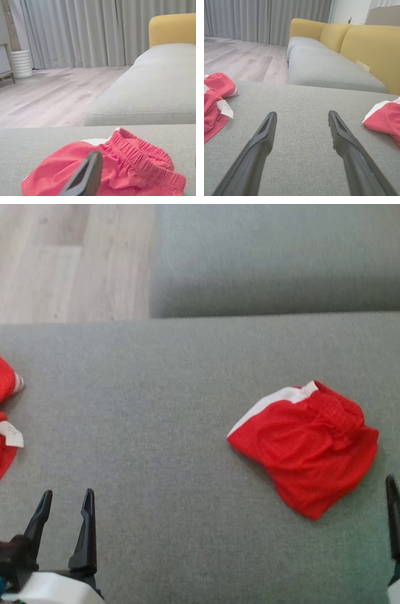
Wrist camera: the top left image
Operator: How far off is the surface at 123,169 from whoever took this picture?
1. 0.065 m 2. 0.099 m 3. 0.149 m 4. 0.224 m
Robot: 4
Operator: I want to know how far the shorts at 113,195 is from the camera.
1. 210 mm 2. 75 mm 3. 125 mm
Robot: 1
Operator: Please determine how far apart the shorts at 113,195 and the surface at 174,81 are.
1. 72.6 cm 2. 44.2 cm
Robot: 1
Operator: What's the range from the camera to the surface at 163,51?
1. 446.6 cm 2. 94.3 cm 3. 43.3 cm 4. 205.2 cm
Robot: 4
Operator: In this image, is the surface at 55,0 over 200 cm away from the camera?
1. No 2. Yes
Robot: 2
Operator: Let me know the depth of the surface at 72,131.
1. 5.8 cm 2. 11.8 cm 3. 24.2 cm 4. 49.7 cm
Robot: 4
